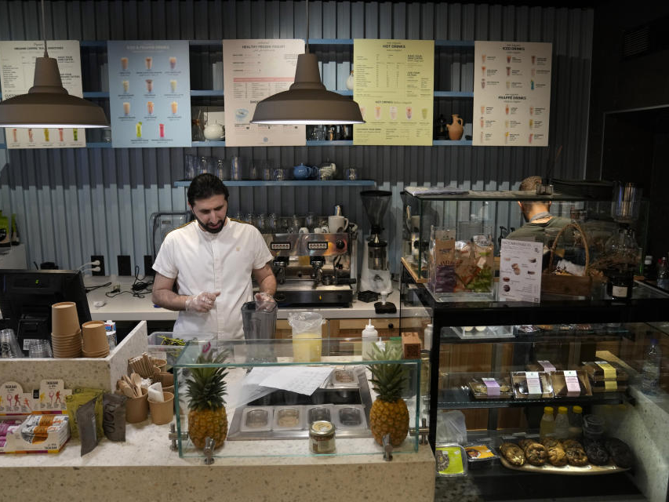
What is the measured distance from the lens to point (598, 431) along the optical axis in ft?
7.73

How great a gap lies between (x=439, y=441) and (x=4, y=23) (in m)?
4.14

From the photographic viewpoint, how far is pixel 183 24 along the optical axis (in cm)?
426

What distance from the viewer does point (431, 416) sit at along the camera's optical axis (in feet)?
6.50

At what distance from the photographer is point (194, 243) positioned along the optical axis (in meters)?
3.11

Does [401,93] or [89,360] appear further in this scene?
[401,93]

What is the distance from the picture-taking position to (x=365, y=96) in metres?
4.08

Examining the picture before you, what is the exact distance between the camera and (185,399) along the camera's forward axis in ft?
6.11

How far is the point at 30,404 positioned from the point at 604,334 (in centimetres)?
211

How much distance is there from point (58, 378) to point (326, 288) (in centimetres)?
216

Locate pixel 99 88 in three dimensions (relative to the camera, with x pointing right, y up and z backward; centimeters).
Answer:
(-174, 121, -432)

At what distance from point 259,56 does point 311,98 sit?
6.57ft

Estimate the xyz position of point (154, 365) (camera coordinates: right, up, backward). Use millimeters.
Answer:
(-696, -445, -2261)

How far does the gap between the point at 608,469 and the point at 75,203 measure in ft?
12.9

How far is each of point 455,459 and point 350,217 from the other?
254 cm

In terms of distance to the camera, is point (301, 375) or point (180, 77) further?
point (180, 77)

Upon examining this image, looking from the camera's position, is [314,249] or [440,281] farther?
[314,249]

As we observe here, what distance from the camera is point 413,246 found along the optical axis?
7.75 ft

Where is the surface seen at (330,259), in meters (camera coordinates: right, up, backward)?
(-0.03, -0.06, -4.10)

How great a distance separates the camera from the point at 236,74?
13.1 ft

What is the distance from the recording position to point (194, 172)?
13.9ft
